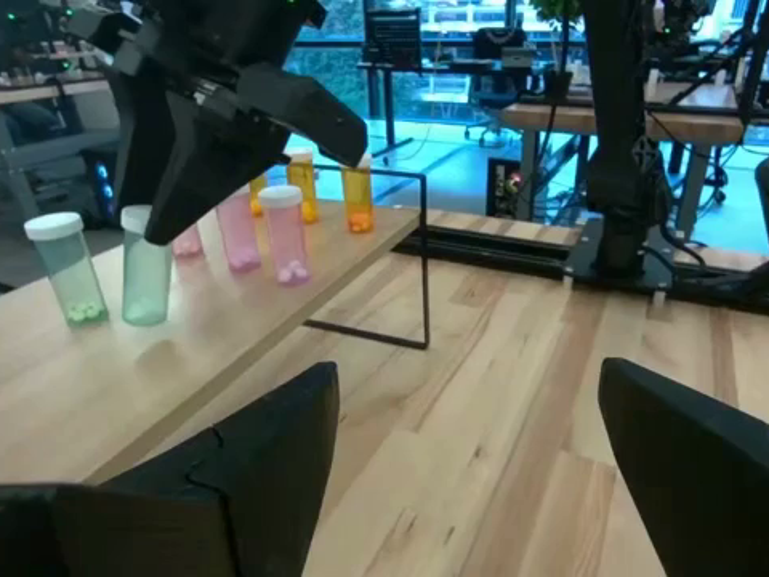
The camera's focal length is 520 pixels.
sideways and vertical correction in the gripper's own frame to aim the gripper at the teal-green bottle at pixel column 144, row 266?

152 mm left and 22 mm down

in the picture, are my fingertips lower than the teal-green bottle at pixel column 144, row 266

yes

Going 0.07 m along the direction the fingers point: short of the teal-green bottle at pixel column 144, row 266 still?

yes

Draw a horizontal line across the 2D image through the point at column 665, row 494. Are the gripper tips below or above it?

above

